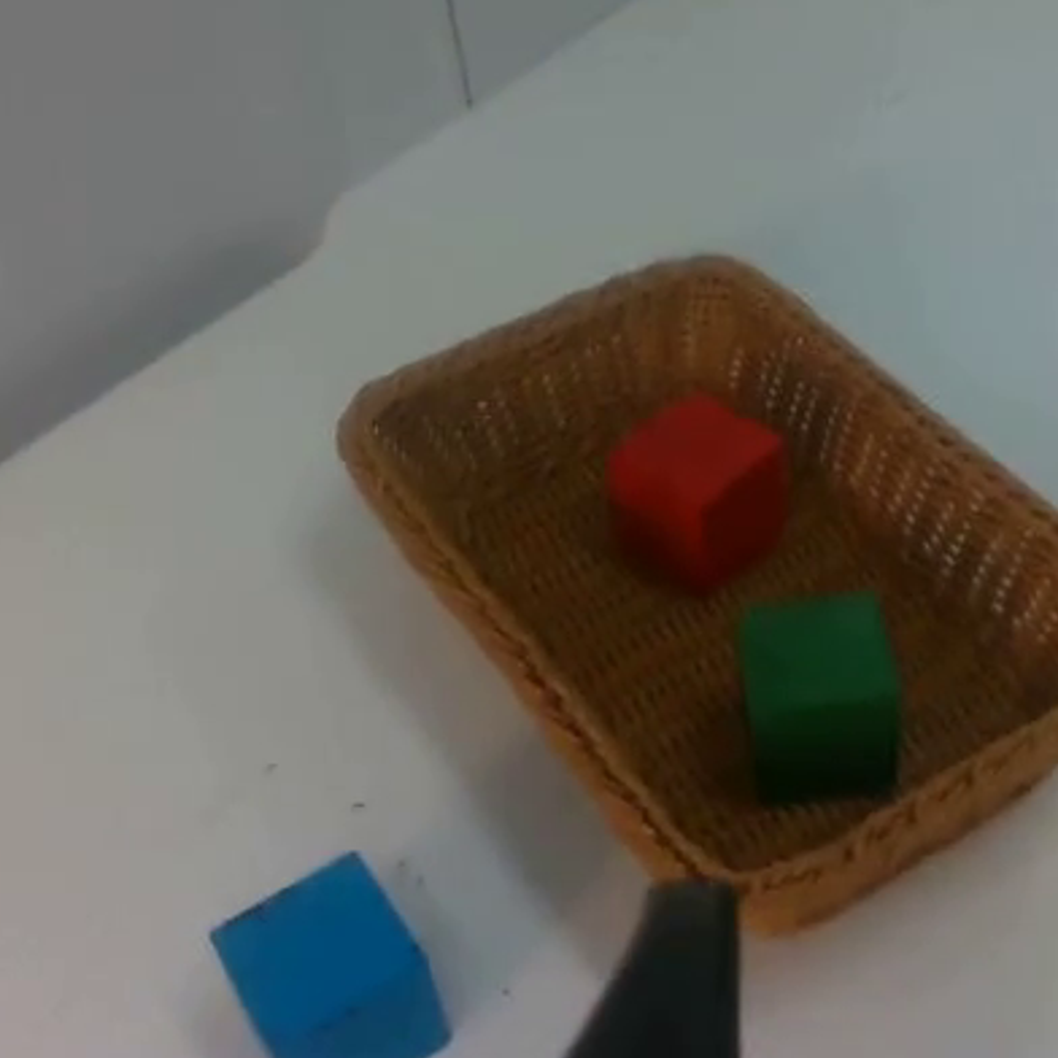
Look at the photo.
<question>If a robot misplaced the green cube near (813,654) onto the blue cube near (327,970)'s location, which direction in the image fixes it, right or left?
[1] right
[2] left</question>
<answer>[1]</answer>
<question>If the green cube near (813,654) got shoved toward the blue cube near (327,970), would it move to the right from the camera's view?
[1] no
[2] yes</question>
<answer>[1]</answer>
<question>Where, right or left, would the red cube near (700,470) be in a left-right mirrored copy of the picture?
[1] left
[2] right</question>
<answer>[1]</answer>
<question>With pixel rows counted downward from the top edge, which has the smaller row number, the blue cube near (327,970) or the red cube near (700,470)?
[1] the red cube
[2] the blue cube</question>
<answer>[1]</answer>
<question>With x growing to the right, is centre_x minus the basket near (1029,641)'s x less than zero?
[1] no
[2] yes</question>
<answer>[2]</answer>
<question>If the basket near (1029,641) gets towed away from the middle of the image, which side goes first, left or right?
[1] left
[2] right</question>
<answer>[2]</answer>
